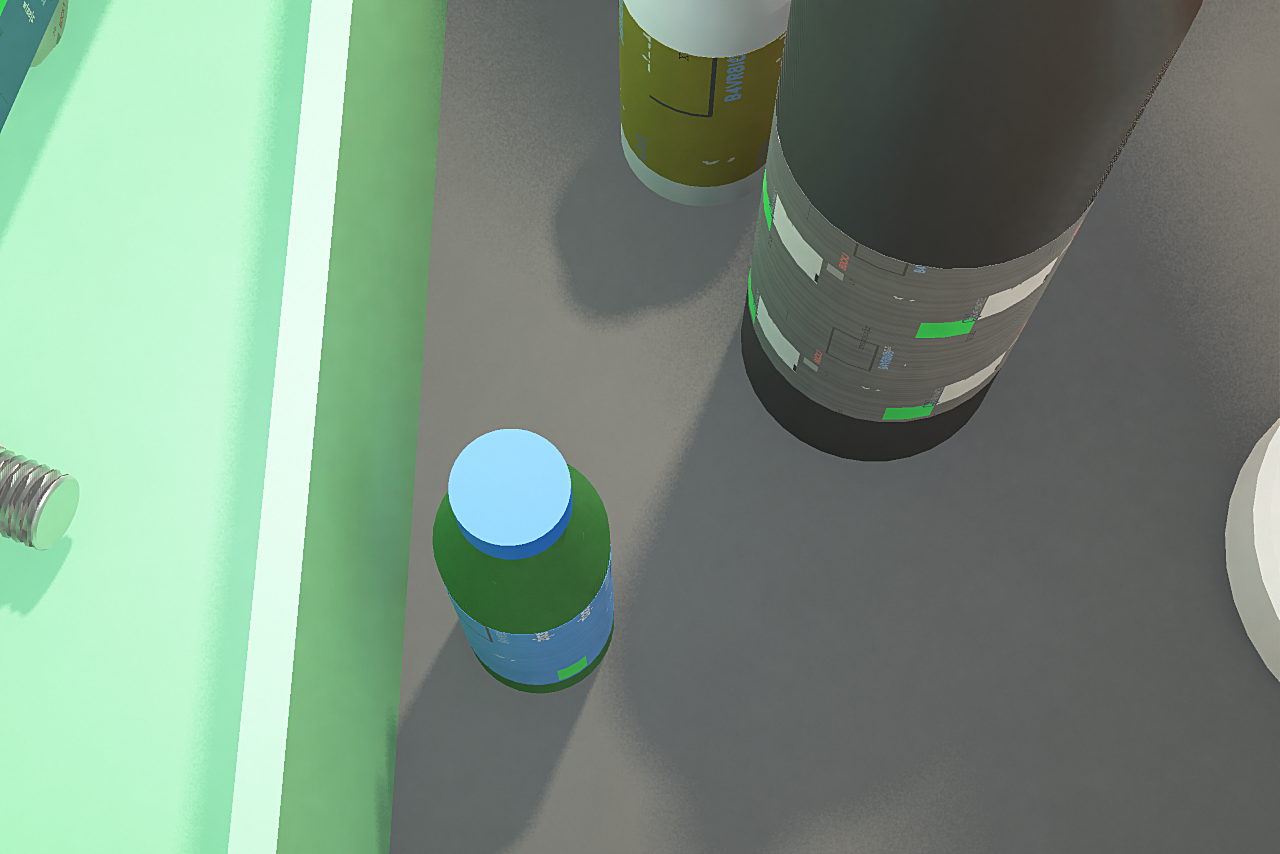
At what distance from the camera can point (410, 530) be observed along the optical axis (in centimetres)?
56.5

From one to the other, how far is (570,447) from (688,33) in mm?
148

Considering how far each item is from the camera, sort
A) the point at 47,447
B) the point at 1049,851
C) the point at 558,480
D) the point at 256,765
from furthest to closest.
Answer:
the point at 47,447 > the point at 1049,851 > the point at 558,480 > the point at 256,765

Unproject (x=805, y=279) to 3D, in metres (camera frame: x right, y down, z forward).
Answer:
(0.046, -0.041, 0.471)

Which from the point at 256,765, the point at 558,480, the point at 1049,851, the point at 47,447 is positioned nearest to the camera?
the point at 256,765

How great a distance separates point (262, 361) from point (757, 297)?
17.5 centimetres

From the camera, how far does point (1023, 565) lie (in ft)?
1.85

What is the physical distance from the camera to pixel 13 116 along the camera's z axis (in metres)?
0.61

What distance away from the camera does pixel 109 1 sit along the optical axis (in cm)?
62.9

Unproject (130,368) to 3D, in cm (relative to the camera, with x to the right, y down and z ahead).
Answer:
(-17.3, -2.0, 58.2)

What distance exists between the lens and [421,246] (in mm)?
577

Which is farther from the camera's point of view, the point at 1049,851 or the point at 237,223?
the point at 237,223

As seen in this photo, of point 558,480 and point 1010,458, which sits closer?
point 558,480

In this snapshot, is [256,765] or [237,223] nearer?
[256,765]

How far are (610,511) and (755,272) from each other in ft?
0.33

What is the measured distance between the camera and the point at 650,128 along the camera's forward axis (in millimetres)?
567

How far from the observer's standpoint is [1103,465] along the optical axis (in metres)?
0.57

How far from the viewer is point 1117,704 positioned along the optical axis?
1.797 ft

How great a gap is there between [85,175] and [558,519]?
0.928 feet

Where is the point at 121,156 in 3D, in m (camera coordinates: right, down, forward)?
(-0.184, -0.096, 0.608)

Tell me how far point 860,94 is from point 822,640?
23.0 centimetres

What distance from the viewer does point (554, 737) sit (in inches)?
21.41

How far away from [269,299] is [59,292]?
0.07 meters
